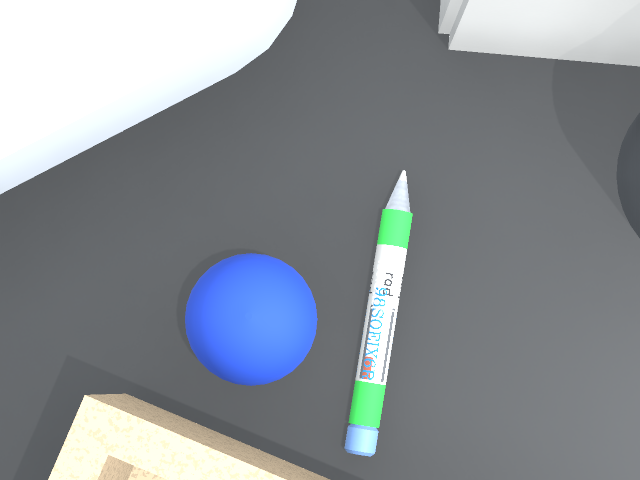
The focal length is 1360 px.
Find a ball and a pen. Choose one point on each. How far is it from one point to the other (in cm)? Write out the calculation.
Ball: at (251, 319), depth ≈ 37.0 cm
Pen: at (380, 322), depth ≈ 39.9 cm
Gap in the image plane ≈ 3.6 cm
Depth gap = 39.9 - 37.0 = 2.9 cm
Distance = sqrt(gap in the image plane^2 + depth gap^2) = sqrt(3.6^2 + 2.9^2) = 4.6 cm
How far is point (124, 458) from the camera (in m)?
0.326
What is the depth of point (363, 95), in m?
0.415
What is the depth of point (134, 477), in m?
0.397
